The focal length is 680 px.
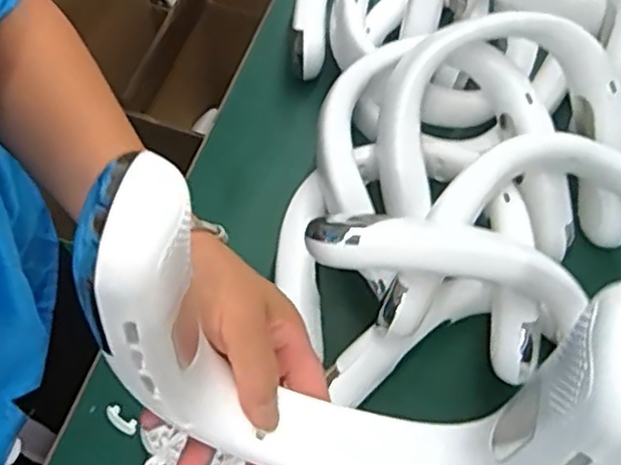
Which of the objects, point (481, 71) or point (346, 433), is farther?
point (481, 71)

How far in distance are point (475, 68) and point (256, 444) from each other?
360 mm

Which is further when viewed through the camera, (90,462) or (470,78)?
(470,78)

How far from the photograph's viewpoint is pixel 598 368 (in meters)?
0.198

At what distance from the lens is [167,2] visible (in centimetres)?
134.6

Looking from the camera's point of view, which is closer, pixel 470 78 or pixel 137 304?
pixel 137 304

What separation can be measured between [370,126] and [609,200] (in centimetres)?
21.0

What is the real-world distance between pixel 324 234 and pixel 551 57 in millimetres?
282

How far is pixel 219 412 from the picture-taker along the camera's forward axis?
34.6 centimetres

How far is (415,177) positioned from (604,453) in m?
0.332

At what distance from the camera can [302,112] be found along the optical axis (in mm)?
637

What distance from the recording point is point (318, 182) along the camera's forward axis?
56.1 centimetres

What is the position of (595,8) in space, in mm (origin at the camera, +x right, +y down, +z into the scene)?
(251, -198, 604)

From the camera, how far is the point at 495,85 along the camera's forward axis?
0.554m

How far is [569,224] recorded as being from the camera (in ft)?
1.794

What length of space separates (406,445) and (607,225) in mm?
307

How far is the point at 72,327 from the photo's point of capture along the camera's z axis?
2.511ft

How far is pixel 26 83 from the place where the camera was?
375 mm

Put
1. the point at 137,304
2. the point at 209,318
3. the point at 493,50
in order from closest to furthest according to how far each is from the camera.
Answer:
1. the point at 137,304
2. the point at 209,318
3. the point at 493,50

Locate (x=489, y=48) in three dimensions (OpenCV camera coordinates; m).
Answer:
(0.143, -0.148, 0.548)

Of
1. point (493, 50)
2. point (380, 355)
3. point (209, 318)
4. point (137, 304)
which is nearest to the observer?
point (137, 304)

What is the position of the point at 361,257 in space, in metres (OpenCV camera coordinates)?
(0.031, 0.015, 0.418)
